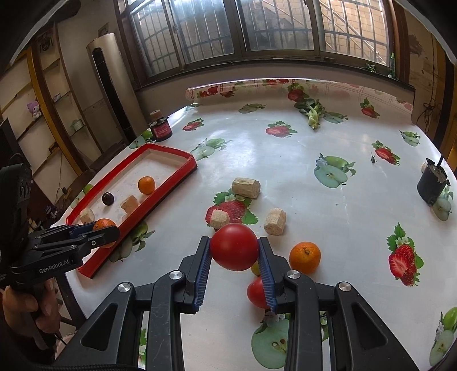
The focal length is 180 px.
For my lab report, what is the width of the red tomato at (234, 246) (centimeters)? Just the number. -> 3.0
